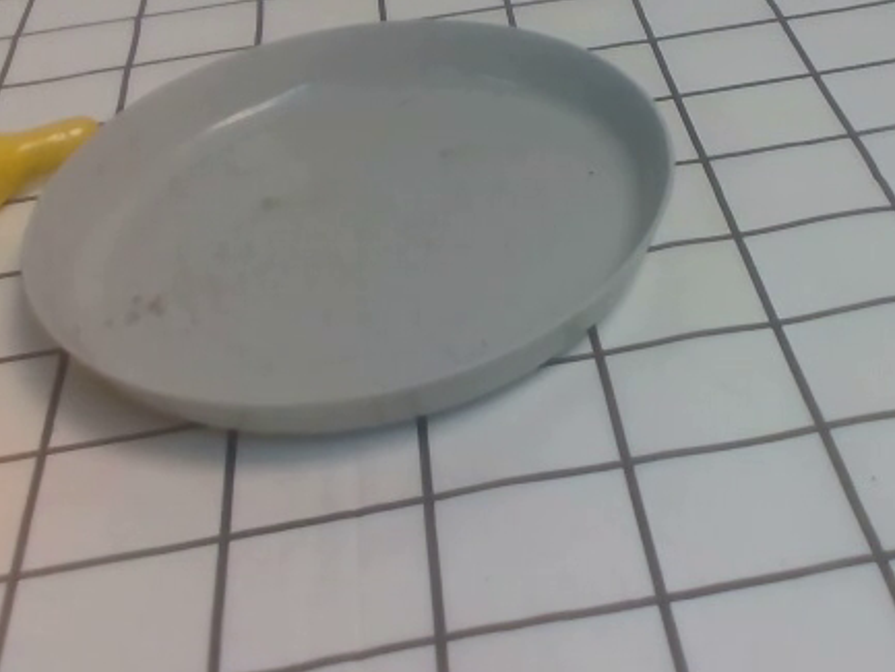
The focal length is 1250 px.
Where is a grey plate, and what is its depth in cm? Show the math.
Location: (346, 226)
Endpoints: (27, 292), (671, 163)
Size in the image = √((671 − 27)² + (292 − 163)²) = 657 px
Actual size ≈ 19.3 cm
Distance = focal length × actual size ÷ size in the image = 1250 × 19.3 ÷ 657 = 36.7 cm
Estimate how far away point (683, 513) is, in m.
0.305
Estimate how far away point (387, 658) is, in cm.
27.8
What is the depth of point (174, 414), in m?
0.329
